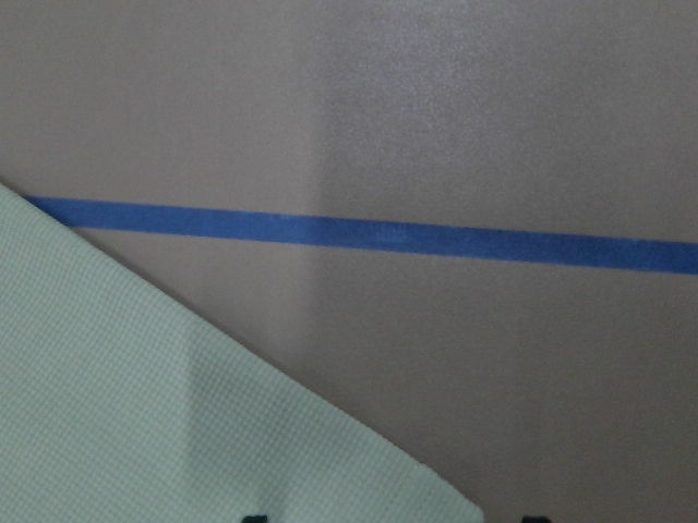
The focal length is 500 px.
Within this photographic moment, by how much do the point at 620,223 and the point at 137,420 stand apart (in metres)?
0.168

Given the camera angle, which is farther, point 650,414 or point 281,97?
point 281,97

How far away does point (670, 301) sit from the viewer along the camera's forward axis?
0.157m

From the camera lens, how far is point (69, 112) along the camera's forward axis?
0.184 meters

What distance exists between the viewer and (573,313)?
0.160 meters

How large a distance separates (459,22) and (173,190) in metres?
0.115

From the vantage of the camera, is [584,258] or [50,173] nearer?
[584,258]

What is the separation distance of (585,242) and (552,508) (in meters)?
0.083

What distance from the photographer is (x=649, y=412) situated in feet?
0.506

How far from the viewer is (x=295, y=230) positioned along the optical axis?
17.1 cm

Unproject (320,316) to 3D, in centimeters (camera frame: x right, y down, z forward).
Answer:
(-1.0, 1.9, 16.7)

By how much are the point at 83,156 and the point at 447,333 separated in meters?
0.143

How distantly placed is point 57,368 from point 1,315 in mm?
29

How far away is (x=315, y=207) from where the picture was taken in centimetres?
17.1

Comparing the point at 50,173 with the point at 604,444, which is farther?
the point at 50,173

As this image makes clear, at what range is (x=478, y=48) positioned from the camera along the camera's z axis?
0.172m

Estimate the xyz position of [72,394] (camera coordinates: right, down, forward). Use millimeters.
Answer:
(-92, 45, 168)

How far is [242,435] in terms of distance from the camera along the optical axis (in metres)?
0.161

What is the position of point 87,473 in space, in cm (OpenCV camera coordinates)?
(-8.6, 7.0, 16.4)

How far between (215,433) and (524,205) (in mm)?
124

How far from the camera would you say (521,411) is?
158mm
